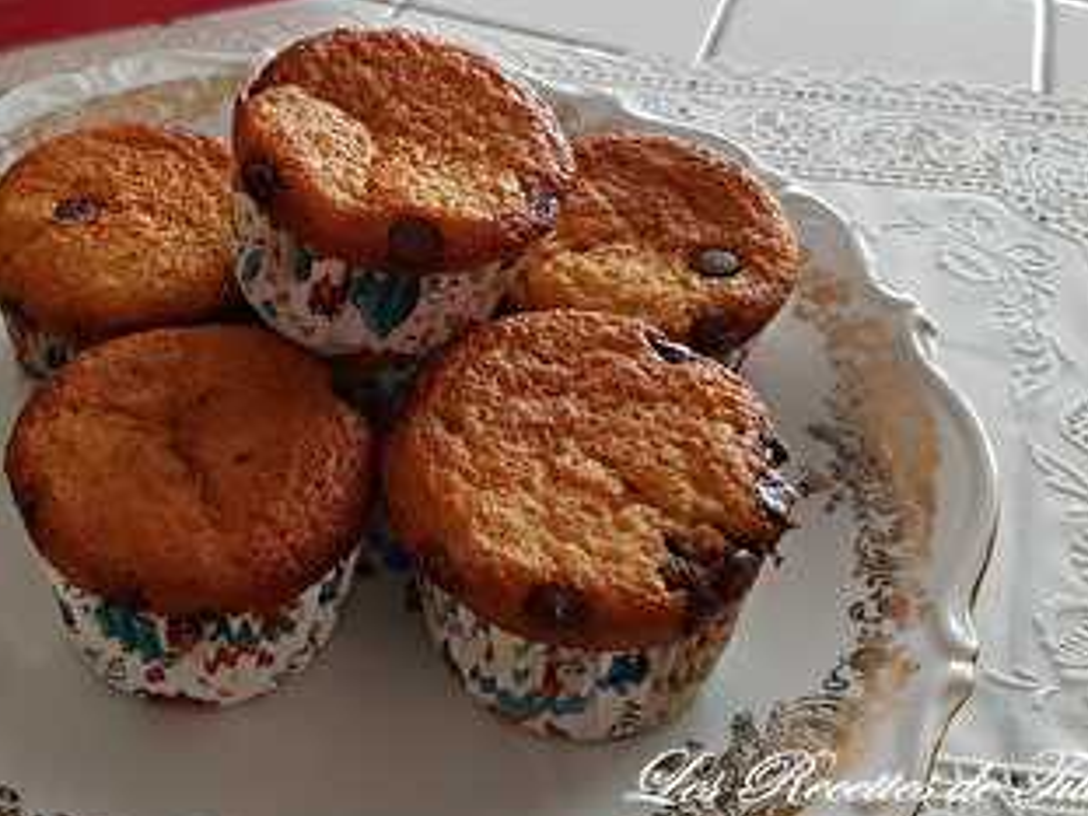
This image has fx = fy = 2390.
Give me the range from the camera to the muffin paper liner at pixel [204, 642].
Approximately 43.5 centimetres.
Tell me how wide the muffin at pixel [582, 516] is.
Approximately 7.2 centimetres.
